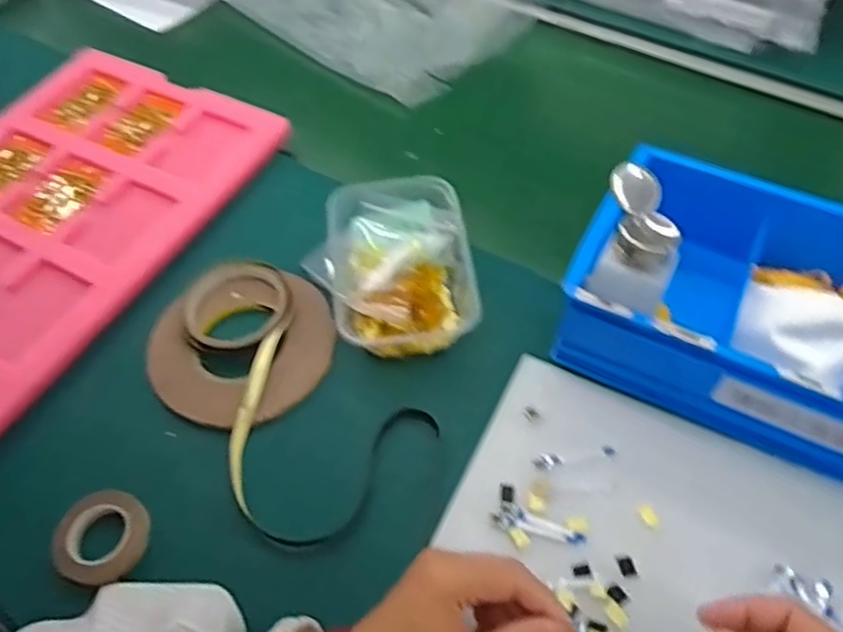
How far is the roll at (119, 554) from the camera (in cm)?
48.4
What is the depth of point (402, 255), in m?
0.552
